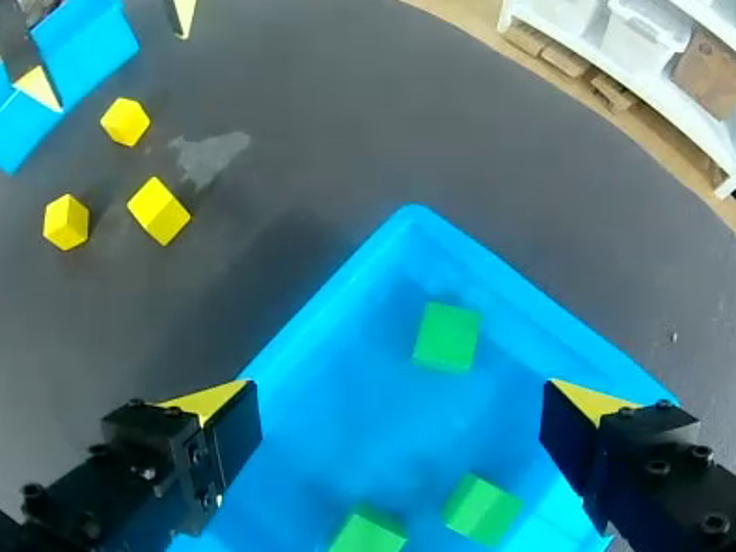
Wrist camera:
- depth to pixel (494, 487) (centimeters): 16.0
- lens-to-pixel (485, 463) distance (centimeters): 19.5
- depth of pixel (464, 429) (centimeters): 20.3
